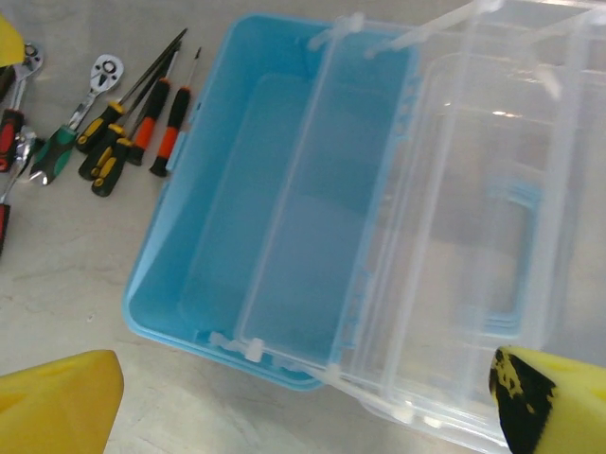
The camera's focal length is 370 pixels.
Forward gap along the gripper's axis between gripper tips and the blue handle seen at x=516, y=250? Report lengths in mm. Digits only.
193
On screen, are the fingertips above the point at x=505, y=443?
yes
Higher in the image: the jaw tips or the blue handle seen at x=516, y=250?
the blue handle seen at x=516, y=250
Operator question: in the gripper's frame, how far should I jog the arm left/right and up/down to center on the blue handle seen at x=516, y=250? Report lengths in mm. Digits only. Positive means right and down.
(173, 75)
